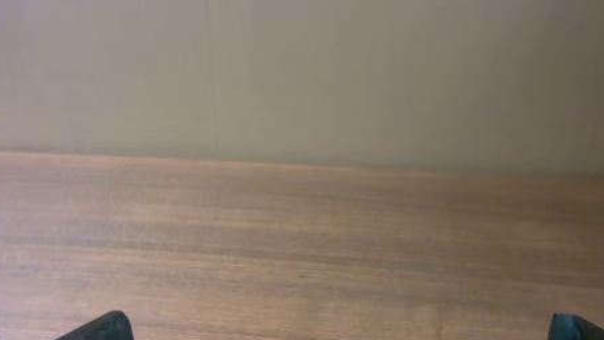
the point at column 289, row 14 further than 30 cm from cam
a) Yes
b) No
a
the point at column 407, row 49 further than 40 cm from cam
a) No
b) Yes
b
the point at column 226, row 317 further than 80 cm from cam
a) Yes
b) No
b
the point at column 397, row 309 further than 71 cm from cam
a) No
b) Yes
a
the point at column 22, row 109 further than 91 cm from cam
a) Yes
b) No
b
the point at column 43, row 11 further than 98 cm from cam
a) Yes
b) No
b
